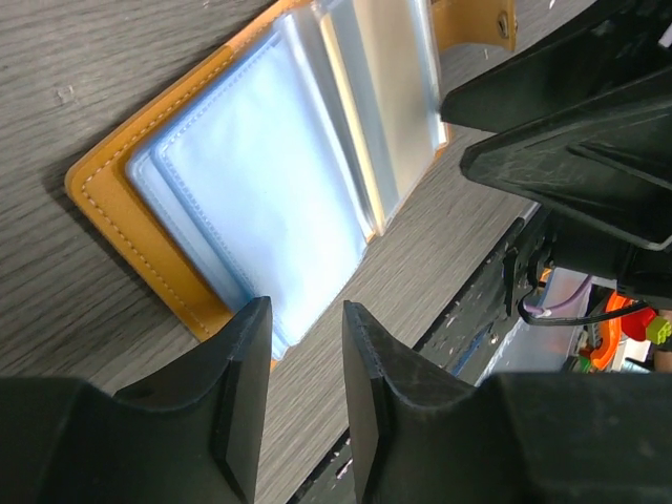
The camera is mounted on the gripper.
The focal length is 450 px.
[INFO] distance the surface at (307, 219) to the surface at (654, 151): 12.7cm.
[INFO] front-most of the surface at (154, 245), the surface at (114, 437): The surface at (114, 437).
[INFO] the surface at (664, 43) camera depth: 18.5cm.
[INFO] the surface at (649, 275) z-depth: 37.2cm.
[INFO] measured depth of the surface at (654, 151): 16.8cm.
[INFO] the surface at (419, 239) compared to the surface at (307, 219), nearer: The surface at (307, 219).
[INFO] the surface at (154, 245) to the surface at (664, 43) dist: 20.7cm.
